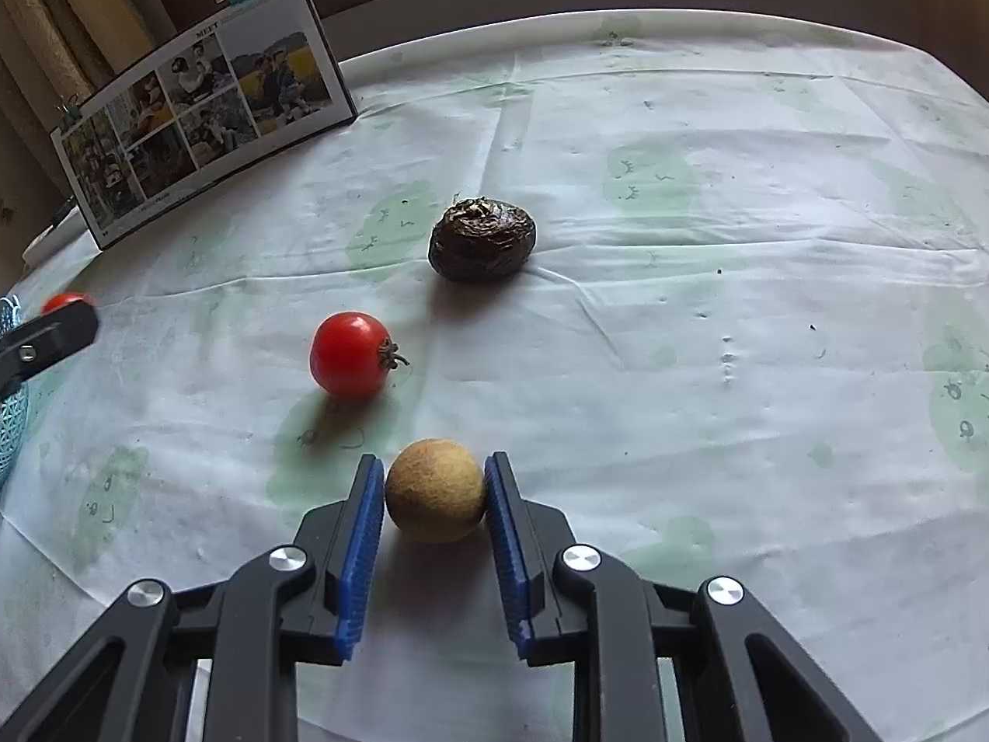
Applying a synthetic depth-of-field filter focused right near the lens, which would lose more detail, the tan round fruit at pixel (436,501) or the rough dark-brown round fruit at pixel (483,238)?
the rough dark-brown round fruit

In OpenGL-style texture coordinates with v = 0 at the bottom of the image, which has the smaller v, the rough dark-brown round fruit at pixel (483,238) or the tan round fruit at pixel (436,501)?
the tan round fruit

